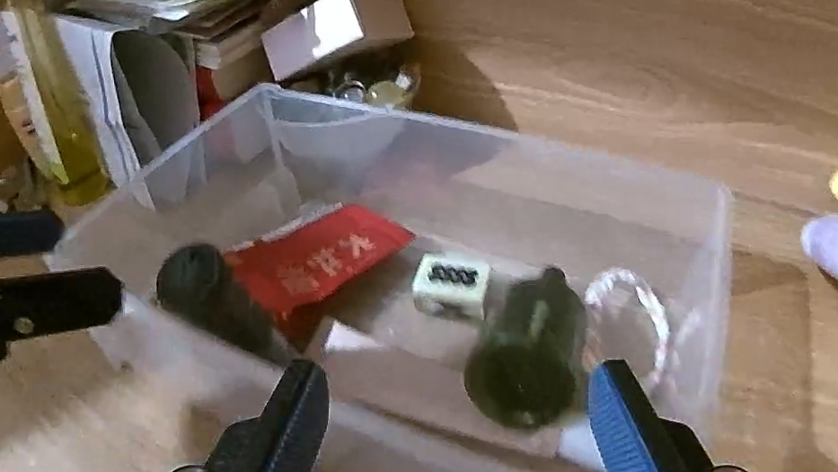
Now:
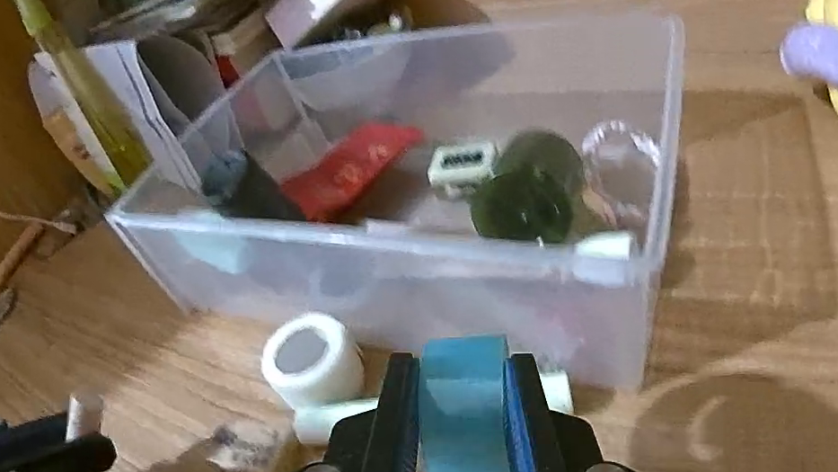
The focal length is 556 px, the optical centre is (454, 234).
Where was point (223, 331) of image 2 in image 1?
[156, 404]
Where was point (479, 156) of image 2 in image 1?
[472, 278]
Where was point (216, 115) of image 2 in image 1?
[184, 148]
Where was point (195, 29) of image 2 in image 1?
[181, 32]
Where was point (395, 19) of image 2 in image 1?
[403, 77]
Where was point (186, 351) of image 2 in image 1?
[111, 416]
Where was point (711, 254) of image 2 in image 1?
hidden
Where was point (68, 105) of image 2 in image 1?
[25, 76]
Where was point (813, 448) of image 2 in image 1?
out of view
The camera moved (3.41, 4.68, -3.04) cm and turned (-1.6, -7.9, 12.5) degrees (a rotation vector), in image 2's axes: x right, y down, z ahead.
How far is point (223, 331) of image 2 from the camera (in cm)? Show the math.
In image 1: (156, 404)
Lens distortion: too large to triangulate
Estimated depth: about 27.3 cm
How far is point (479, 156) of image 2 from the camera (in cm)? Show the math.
In image 1: (472, 278)
Lens distortion: small
Corrected for the turn = (472, 278) rotated by (1.6, 7.9, -12.5) degrees = (556, 250)
Shift in y = 250 - 156 = 94 px
Pixels from centre = 250 - 234 = 16 px
Depth = (focal length * move down - pixels from centre * move ahead) / shift = (556 * 4.68 - 16 * (-3.04)) / 94 = (2602.08 - (-48.64)) / 94 = 2650.72 / 94 = 28.2 cm
